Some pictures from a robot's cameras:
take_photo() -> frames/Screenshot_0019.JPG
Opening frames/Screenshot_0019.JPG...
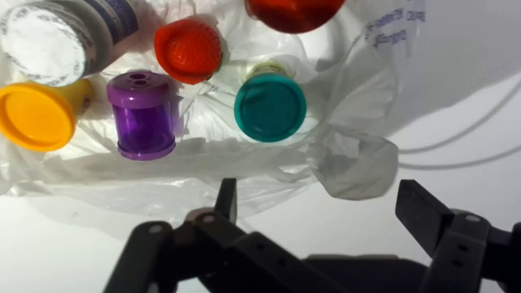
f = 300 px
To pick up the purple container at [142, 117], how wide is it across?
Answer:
44 mm
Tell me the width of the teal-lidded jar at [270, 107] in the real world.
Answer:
50 mm
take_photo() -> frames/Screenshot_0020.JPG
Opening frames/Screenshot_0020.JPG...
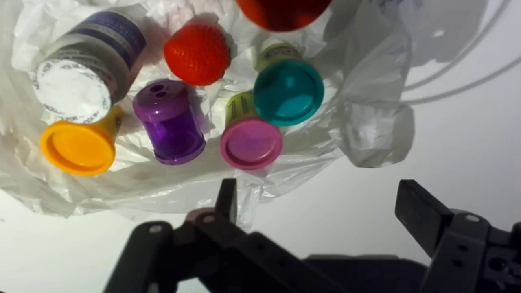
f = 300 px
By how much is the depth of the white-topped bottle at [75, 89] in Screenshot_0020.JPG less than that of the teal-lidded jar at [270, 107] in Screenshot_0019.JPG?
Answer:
44 mm
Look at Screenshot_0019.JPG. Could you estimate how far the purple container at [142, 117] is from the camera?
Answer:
222 mm
